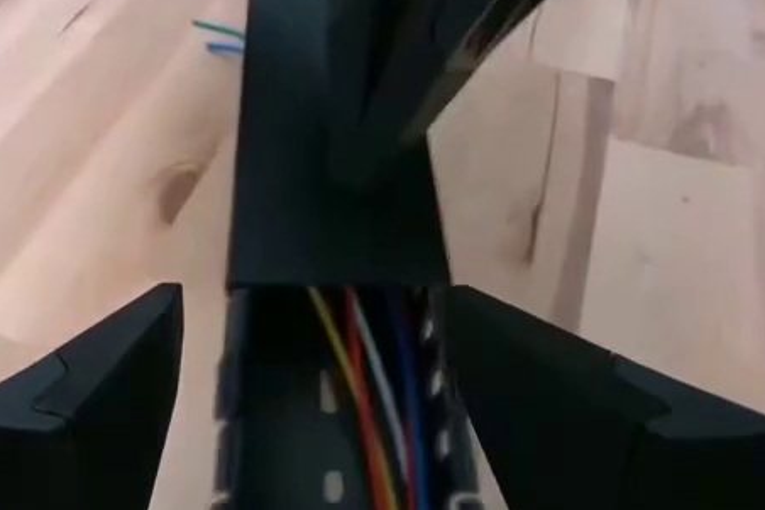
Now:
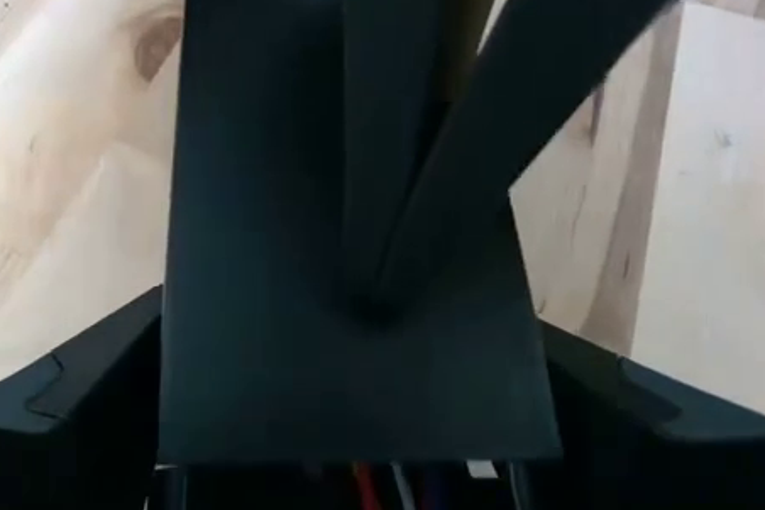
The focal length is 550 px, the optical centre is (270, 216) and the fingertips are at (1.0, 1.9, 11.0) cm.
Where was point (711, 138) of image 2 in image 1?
[632, 254]
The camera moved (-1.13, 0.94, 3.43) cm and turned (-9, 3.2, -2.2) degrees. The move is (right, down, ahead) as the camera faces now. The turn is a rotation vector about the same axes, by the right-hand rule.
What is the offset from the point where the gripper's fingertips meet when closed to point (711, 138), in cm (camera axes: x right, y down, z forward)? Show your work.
In image 1: (632, 254)
Lens distortion: small
Corrected for the turn = (632, 254) rotated by (9, -3.2, 2.2) degrees = (589, 180)
Parallax in x = 589 - 711 = -122 px
Pixels from centre = 589 - 270 = 319 px
Depth = (focal length × move right - pixels from centre × move ahead) / parallax = (550 × (-1.13) - 319 × 3.43) / (-122) = (-621.5 - 1094.17) / (-122) = -1715.67 / (-122) = 14.1 cm
Right of the camera ≈ 11.5 cm
Down from the camera ≈ -2.0 cm
From the fingertips = (right, down, depth) - fingertips = (11.5, -2.0, 14.1) - (1.0, 1.9, 11.0) = (10.5, -3.9, 3.1) cm
If I closed now, would that point be between the fingertips? no
